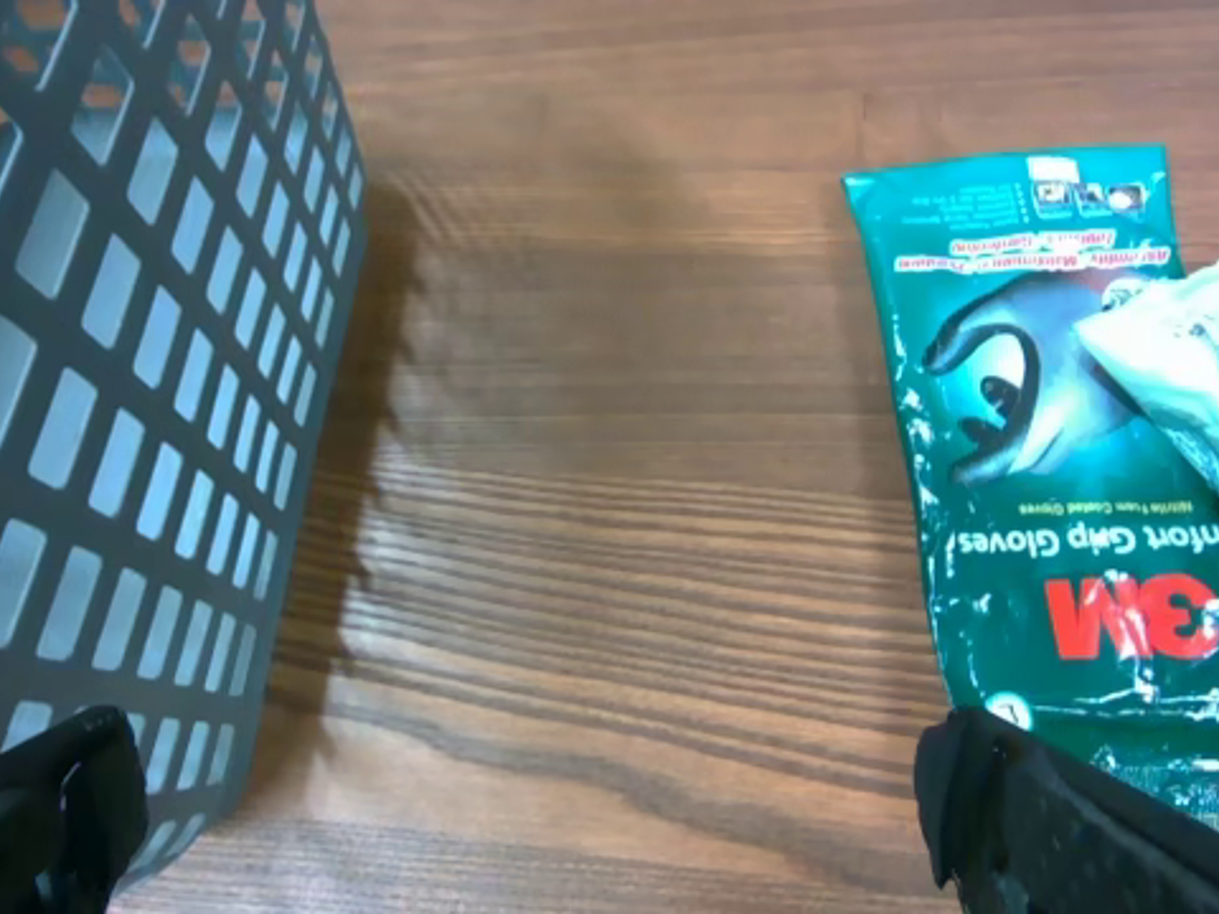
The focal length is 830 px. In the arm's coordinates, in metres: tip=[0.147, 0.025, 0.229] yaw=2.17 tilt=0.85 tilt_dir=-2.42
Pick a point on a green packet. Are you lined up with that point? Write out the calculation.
Green packet: pixel (1126, 630)
Spot straight below the gripper: (625, 780)
Offset right in the image ≈ 0.186 m
Offset up in the image ≈ 0.053 m
Image right, in the arm's axes = (cos(yaw), sin(yaw)) = (cos(2.17), sin(2.17)) = (-0.564, 0.826)
Image up, in the arm's axes = (-sin(yaw), cos(yaw)) = (-0.826, -0.564)
Move = offset right * image right + offset up * image up = 0.186 * (-0.564, 0.826) + 0.053 * (-0.826, -0.564) = (-0.149, 0.124) m
Target = tip + move = (0.147, 0.025) + (-0.149, 0.124) = (-0.002, 0.149) m
Distance to move = sqrt((-0.149)^2 + 0.124^2) = 0.194 m
Lined up (within 0.02 m)? 0.194 >= 0.02, so no
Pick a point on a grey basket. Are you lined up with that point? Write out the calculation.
Grey basket: pixel (46, 242)
Spot straight below the gripper: (625, 780)
Offset right in the image ≈ -0.113 m
Offset up in the image ≈ 0.105 m
Image right, in the arm's axes = (cos(yaw), sin(yaw)) = (cos(2.17), sin(2.17)) = (-0.564, 0.826)
Image up, in the arm's axes = (-sin(yaw), cos(yaw)) = (-0.826, -0.564)
Move = offset right * image right + offset up * image up = -0.113 * (-0.564, 0.826) + 0.105 * (-0.826, -0.564) = (-0.023, -0.153) m
Target = tip + move = (0.147, 0.025) + (-0.023, -0.153) = (0.124, -0.128) m
Distance to move = sqrt((-0.023)^2 + (-0.153)^2) = 0.155 m
Lined up (within 0.02 m)? 0.155 >= 0.02, so no
